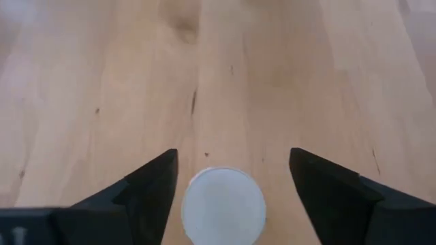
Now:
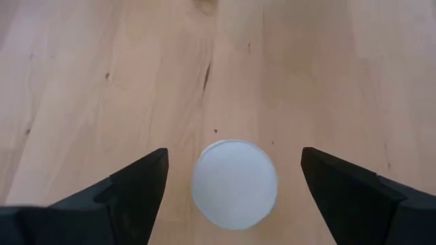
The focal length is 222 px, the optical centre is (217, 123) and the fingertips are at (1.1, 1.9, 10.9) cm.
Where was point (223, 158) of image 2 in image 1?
[213, 183]
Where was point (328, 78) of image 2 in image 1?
[311, 92]
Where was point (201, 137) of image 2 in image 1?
[193, 163]
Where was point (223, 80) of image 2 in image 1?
[210, 103]
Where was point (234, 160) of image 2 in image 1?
[222, 185]
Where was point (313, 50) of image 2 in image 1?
[294, 66]
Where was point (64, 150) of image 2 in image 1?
[59, 188]
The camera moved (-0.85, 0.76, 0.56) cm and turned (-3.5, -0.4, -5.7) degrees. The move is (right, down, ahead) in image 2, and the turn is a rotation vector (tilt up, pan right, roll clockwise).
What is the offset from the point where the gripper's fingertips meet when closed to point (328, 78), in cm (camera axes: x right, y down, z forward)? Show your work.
Match in image 1: (311, 92)
Lens distortion: small, but the point shifts too little to triangulate reliably
Estimated depth ≈ 20.6 cm
Right of the camera ≈ 10.5 cm
Down from the camera ≈ -4.2 cm
From the fingertips = (right, down, depth) - fingertips = (10.5, -4.2, 20.6) - (1.1, 1.9, 10.9) = (9.4, -6.1, 9.7) cm
Between the fingers? no
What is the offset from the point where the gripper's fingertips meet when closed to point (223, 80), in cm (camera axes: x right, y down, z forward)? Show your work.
Match in image 1: (210, 103)
Lens distortion: small
With the camera's turn undone = (210, 103) rotated by (3.5, 0.4, 5.7) degrees = (214, 89)
Parallax in x = 214 - 223 = -9 px, too small to triangulate
Estimated depth ≈ 19.9 cm
Right of the camera = (x - centre x) · depth / focal length = (223 - 217) · 19.9 / 222 = 0.5 cm
Down from the camera = (y - centre y) · depth / focal length = (80 - 123) · 19.9 / 222 = -3.9 cm
From the fingertips = (right, down, depth) - fingertips = (0.5, -3.9, 19.9) - (1.1, 1.9, 10.9) = (-0.6, -5.8, 9.0) cm
Between the fingers? no
